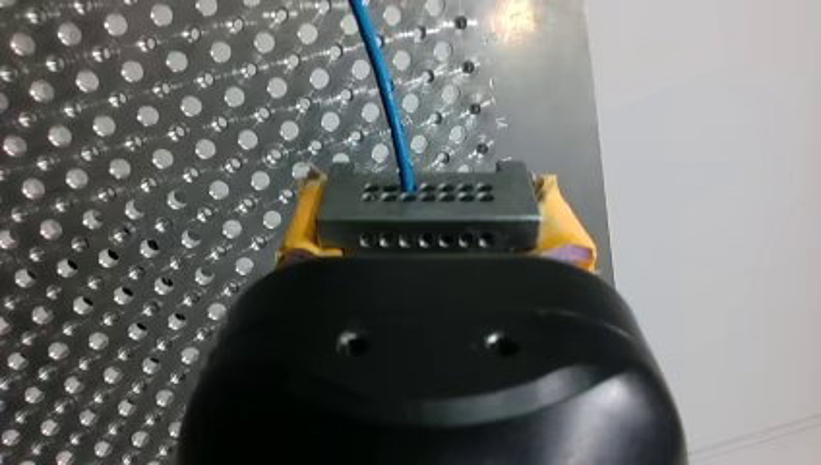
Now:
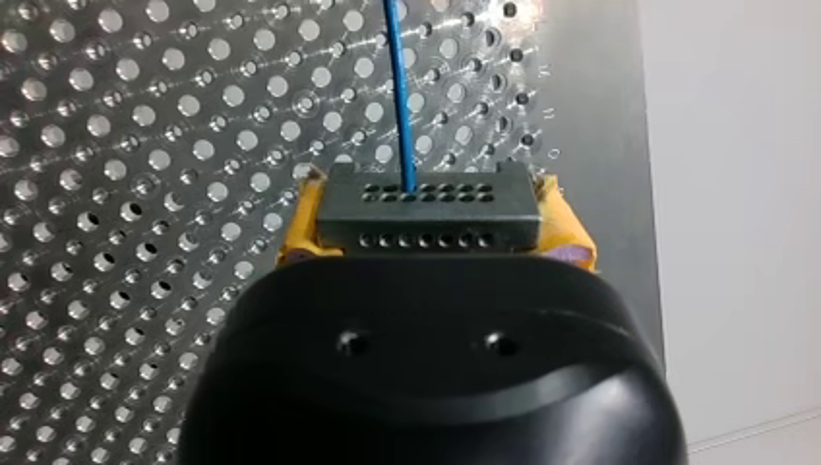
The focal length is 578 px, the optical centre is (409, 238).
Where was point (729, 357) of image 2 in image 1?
[715, 370]
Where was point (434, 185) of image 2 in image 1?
on the gripper
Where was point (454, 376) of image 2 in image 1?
on the gripper
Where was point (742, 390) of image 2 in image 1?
[729, 403]
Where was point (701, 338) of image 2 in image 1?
[688, 351]
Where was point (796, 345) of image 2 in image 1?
[782, 358]
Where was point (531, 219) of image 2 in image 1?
on the gripper
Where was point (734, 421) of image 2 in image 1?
[722, 434]
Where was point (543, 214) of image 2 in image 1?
on the gripper
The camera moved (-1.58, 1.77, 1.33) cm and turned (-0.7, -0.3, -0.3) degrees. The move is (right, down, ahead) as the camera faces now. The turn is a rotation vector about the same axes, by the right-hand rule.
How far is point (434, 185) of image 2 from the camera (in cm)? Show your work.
Same point in image 1: it moves with the camera, so can't triangulate
Depth: about 11.8 cm
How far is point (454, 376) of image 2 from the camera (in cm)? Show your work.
Same point in image 1: it moves with the camera, so can't triangulate
Depth: about 6.3 cm
